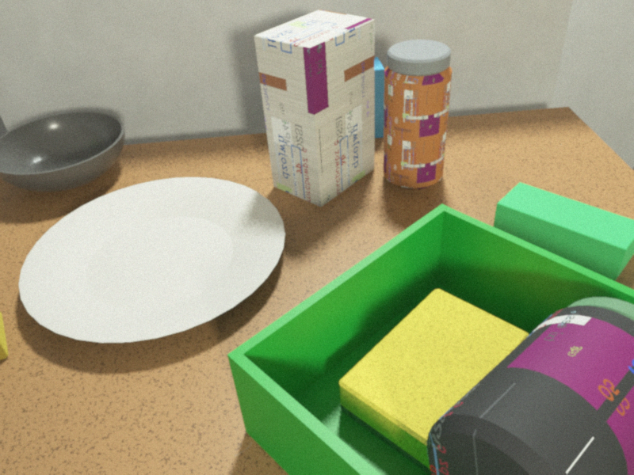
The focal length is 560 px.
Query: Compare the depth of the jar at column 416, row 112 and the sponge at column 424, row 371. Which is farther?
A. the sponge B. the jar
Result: B. the jar
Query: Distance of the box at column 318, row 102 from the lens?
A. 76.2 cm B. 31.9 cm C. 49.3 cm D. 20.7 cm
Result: C. 49.3 cm
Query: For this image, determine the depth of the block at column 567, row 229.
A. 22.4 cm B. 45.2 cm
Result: B. 45.2 cm
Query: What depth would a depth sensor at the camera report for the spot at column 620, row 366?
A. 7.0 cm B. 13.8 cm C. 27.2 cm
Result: C. 27.2 cm
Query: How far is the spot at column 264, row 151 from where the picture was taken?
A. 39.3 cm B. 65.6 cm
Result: B. 65.6 cm
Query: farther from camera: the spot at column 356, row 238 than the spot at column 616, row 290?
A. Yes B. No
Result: A. Yes
